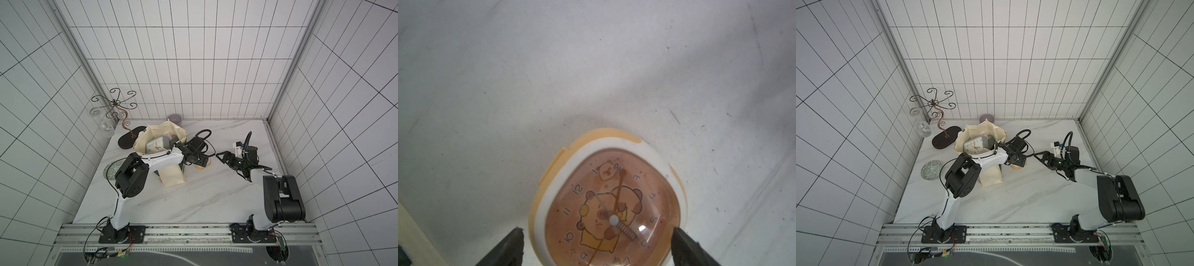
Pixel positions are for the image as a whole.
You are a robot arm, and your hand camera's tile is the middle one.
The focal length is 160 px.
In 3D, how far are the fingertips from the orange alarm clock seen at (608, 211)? 1.6 centimeters.
